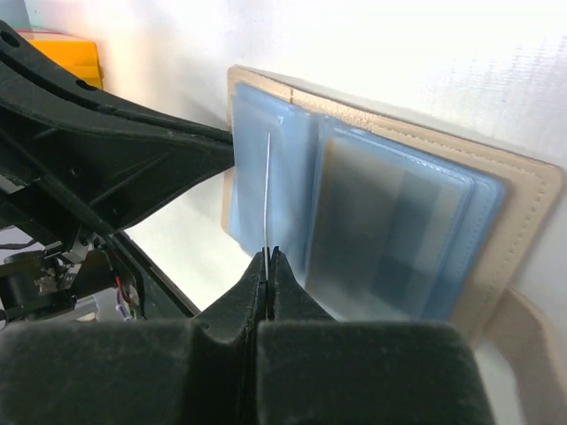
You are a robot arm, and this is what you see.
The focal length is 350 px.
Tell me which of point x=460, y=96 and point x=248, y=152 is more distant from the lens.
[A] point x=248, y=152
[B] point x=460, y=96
A
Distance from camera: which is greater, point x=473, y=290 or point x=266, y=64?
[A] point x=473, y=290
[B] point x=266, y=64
B
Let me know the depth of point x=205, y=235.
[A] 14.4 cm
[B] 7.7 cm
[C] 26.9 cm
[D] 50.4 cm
C
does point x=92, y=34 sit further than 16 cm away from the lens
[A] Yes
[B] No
A
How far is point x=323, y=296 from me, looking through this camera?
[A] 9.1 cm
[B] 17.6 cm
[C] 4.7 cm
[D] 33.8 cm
B
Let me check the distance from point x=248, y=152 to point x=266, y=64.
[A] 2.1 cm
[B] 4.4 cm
B
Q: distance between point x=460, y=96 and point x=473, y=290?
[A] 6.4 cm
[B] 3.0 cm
A
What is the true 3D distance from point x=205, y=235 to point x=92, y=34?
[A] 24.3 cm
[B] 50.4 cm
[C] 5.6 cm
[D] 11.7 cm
A
